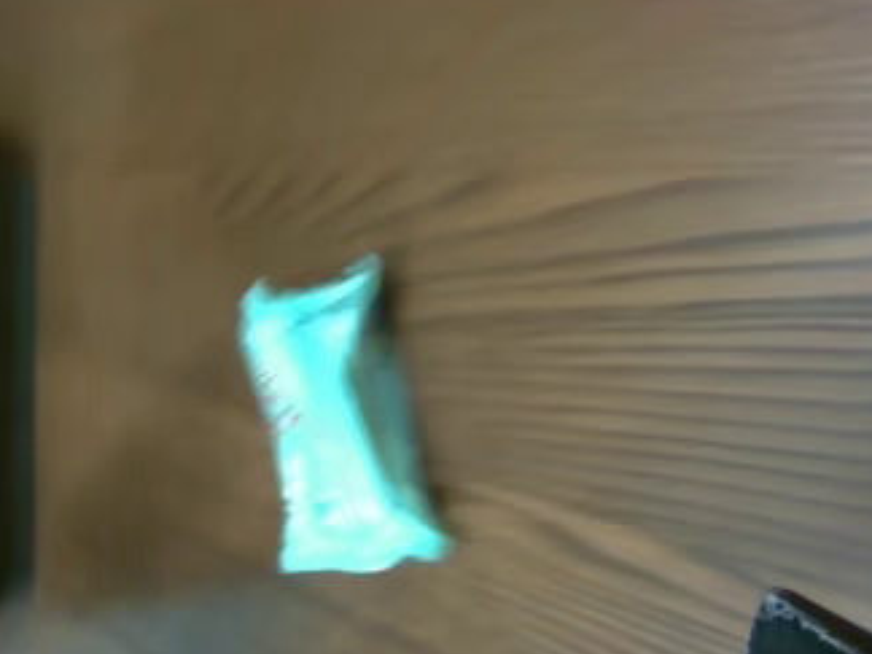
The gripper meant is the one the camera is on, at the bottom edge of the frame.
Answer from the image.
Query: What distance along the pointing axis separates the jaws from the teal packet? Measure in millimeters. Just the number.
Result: 238
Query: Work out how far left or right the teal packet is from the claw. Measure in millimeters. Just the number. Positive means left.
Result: 7
